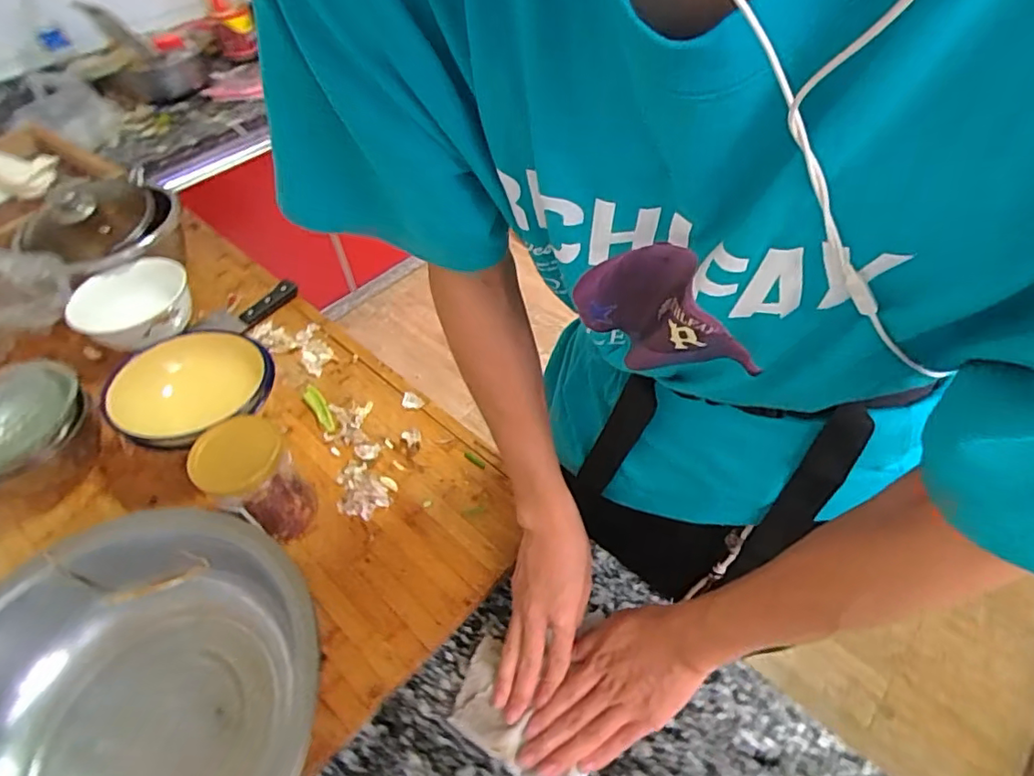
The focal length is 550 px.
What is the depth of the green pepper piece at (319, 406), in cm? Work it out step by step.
Edges: (306, 386), (335, 432)
Physical size ~ 7.0 cm
Size in pixels = sqrt((335 - 306)**2 + (432 - 386)**2) = 54 px
Depth = focal length * physical size / size in pixels = 550 * 7.0 / 54 = 71.3 cm
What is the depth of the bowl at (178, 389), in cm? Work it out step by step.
Edges: (114, 430), (266, 348)
Physical size ~ 21.1 cm
Size in pixels = sqrt((266 - 114)**2 + (430 - 348)**2) = 173 px
Depth = focal length * physical size / size in pixels = 550 * 21.1 / 173 = 67.1 cm
